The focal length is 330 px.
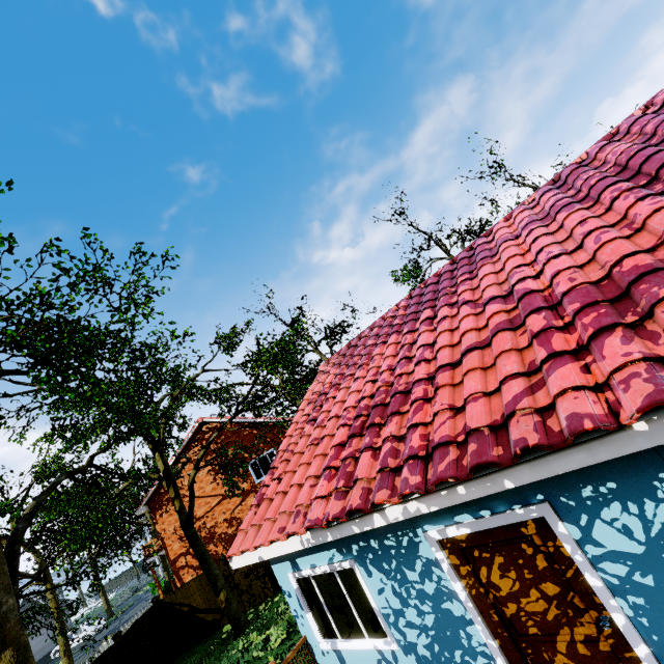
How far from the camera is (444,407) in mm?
4449

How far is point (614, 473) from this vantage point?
128 inches

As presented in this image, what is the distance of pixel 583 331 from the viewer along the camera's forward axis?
11.6 ft

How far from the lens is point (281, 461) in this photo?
314 inches

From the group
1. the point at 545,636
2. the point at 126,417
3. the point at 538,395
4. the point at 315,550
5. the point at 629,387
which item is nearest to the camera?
the point at 629,387

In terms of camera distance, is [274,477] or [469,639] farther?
[274,477]

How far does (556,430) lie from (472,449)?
84cm

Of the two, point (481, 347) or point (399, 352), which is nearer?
point (481, 347)

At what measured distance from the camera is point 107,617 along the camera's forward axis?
119ft

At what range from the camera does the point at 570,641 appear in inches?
147

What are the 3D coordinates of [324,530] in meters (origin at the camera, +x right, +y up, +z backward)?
(-0.12, -2.98, -4.98)

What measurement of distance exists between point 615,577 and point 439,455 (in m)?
1.98

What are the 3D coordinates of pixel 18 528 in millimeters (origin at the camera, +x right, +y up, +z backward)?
(-7219, -4522, -7637)

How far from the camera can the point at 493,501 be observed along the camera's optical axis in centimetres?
401

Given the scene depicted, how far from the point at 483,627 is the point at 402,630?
4.83 ft

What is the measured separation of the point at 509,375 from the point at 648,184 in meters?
3.40

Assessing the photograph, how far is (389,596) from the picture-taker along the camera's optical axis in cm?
518

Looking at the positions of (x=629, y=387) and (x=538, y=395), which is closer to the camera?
(x=629, y=387)

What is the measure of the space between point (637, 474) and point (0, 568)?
10.6 metres

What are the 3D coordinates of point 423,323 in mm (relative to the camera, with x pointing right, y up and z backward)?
(1933, 186, -6988)

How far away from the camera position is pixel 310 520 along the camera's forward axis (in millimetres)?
5133

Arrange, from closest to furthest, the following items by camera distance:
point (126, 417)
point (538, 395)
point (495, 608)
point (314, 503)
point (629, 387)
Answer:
1. point (629, 387)
2. point (538, 395)
3. point (495, 608)
4. point (314, 503)
5. point (126, 417)

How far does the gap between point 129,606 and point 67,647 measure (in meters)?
21.0
